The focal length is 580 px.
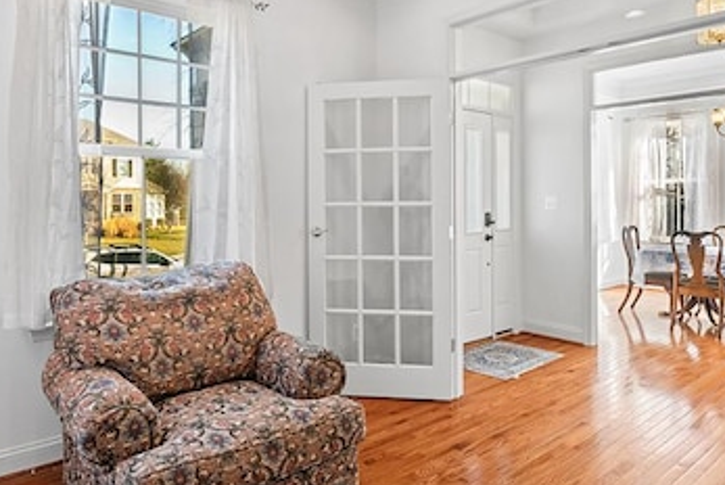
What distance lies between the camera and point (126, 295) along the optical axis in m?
2.39

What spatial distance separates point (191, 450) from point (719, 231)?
691cm

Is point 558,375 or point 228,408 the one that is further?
point 558,375

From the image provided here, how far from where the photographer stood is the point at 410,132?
12.0 ft

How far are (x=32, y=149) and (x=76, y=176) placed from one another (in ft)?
0.73

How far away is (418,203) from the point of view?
3.64 metres

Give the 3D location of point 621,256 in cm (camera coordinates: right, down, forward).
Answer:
(359, 14, 860)

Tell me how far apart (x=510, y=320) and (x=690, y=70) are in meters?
3.79

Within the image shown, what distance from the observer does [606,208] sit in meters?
8.29

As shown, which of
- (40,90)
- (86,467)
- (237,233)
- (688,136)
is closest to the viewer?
(86,467)

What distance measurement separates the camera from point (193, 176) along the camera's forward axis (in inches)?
125

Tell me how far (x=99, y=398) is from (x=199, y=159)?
5.29 feet

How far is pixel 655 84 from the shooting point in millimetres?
7154

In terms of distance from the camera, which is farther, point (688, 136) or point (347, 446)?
point (688, 136)

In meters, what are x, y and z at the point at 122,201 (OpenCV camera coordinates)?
(-1.26, -0.22, 2.94)

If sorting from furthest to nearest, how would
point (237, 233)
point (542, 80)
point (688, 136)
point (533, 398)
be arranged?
point (688, 136)
point (542, 80)
point (533, 398)
point (237, 233)

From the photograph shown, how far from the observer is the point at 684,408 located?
361 cm

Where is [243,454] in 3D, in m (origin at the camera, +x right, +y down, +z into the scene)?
(-0.39, 0.68, 1.94)

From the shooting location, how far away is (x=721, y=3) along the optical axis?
8.83 feet

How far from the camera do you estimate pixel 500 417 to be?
3.44 metres

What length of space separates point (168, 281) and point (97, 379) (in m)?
0.68

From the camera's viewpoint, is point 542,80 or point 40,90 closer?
point 40,90

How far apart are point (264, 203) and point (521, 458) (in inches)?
71.5
